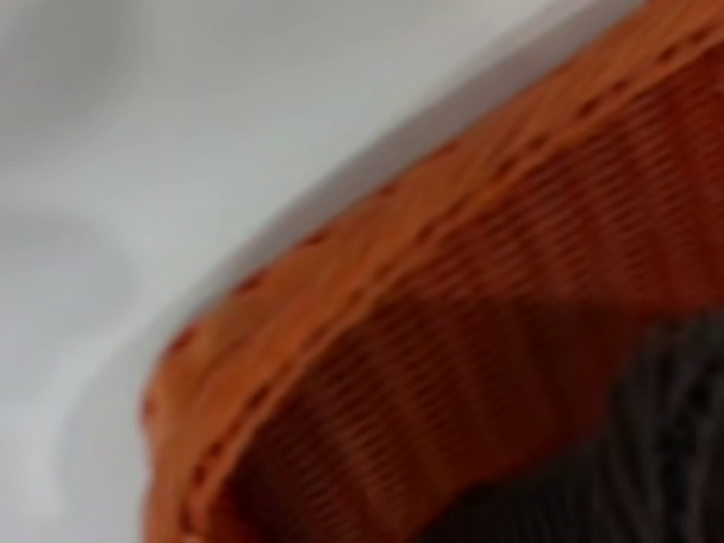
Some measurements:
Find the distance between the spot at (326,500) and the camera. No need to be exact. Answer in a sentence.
The camera is separated from the spot at (326,500) by 0.33 m.

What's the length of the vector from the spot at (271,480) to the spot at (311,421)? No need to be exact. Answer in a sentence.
The segment joining the spot at (271,480) and the spot at (311,421) has a length of 0.02 m.

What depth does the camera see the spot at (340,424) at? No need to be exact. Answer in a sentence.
From where the picture was taken, the spot at (340,424) is about 0.32 m away.

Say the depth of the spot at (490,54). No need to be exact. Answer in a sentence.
The spot at (490,54) sits 0.33 m from the camera.

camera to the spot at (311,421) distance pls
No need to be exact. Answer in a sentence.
From where the picture was taken, the spot at (311,421) is about 0.32 m away.

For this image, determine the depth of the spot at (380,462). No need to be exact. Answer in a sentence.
The spot at (380,462) has a depth from the camera of 0.34 m.

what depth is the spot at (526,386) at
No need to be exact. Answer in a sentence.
The spot at (526,386) lies at roughly 0.36 m from the camera.

